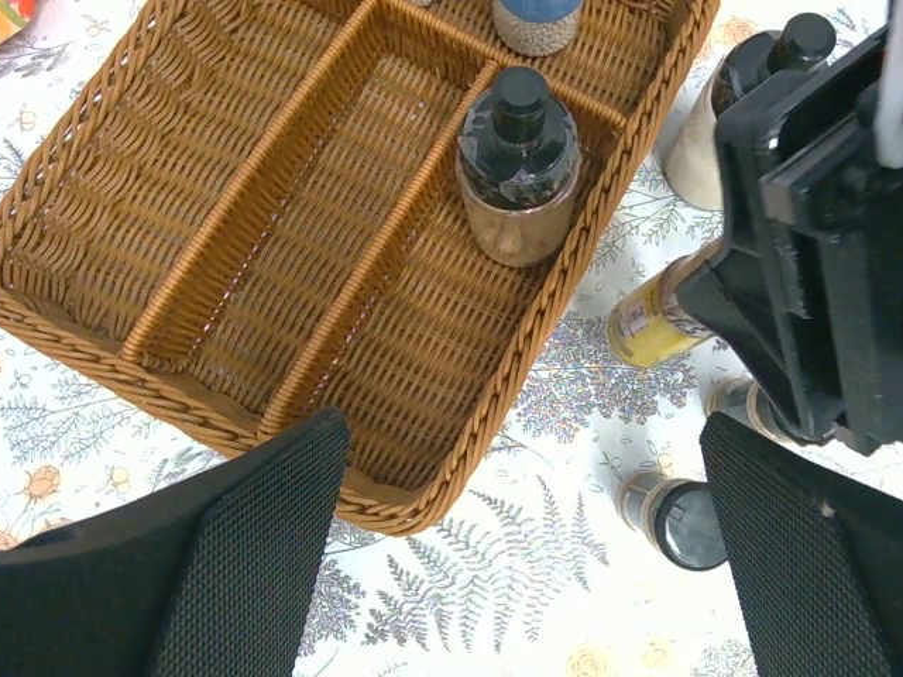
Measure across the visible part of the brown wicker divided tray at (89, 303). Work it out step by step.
True size ~ 29.7 cm
Opposite edges: (124, 37), (576, 286)
Size in pixels = sqrt((576 - 124)**2 + (286 - 37)**2) = 516 px
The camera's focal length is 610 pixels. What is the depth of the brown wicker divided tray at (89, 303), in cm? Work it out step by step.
Depth = focal length * true size / size in pixels = 610 * 29.7 / 516 = 35.1 cm
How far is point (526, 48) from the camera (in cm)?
40.2
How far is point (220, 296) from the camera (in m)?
0.372
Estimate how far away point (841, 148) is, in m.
0.108
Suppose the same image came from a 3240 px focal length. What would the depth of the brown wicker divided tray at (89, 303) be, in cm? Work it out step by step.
Depth = focal length * true size / size in pixels = 3240 * 29.7 / 516 = 186.5 cm
